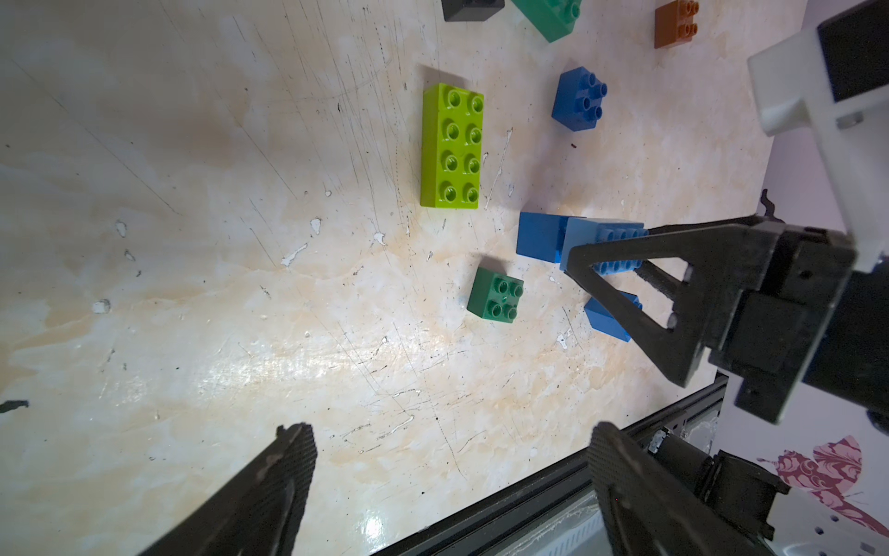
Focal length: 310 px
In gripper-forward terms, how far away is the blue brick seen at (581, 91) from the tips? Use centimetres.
19.8 centimetres
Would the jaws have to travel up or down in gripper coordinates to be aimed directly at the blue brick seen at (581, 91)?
up
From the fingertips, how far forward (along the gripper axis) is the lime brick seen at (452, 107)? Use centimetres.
12.7 centimetres
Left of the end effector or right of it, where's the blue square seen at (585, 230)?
right
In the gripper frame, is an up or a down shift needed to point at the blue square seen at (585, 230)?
up
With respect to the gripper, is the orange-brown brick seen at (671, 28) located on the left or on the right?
right
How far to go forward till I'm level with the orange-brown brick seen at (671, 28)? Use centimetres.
29.0 centimetres
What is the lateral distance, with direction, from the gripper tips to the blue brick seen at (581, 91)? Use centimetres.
right: 9.9 centimetres
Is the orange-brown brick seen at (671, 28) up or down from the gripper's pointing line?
up
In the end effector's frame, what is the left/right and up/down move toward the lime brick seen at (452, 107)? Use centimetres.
right: 0.2 centimetres, up: 8.4 centimetres
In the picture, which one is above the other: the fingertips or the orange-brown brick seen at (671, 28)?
the orange-brown brick seen at (671, 28)
